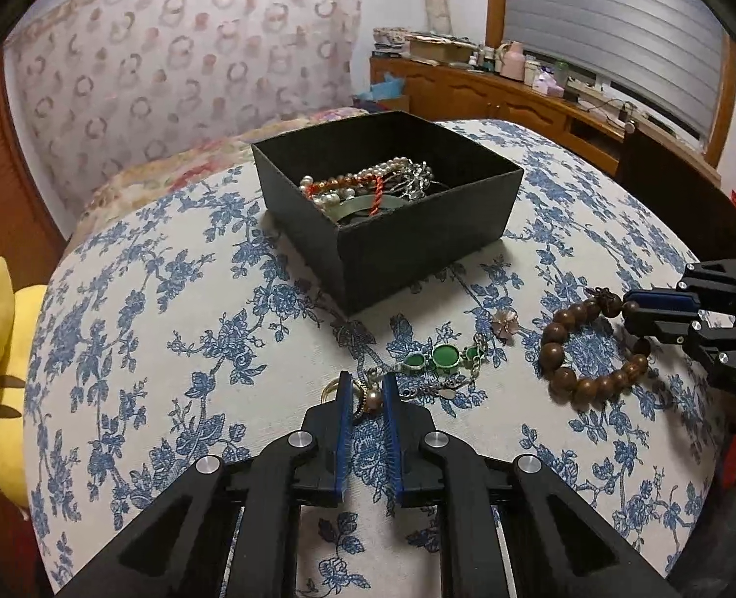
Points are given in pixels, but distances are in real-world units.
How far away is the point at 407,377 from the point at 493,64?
6.477 ft

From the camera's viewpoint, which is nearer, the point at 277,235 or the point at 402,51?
the point at 277,235

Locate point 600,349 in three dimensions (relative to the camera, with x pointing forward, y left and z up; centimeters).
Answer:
(14.0, -13.9, -2.9)

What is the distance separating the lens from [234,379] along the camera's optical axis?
0.435 ft

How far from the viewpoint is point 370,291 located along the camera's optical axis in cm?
14.9

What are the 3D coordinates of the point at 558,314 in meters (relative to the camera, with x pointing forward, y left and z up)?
(0.146, -0.107, -0.008)

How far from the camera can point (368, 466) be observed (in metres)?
0.109

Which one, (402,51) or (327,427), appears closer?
(327,427)

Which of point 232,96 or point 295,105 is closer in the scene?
point 232,96

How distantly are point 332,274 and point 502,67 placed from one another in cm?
177.7

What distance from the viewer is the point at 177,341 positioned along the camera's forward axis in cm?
14.5

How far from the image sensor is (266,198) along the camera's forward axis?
0.668ft

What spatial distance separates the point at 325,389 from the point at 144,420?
99 mm

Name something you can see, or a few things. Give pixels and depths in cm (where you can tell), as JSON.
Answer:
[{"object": "green-stone bracelet", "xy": [442, 356]}, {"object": "yellow plush toy", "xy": [4, 364]}, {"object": "pearl bead", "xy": [371, 399], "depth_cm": 12.6}, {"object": "small flower charm", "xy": [507, 322], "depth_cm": 14.2}, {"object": "black open box", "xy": [417, 247], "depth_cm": 14.5}]

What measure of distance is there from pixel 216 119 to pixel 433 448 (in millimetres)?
2103

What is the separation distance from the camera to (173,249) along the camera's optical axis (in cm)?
19.5

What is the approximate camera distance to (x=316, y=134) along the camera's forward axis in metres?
0.197

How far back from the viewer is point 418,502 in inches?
2.52
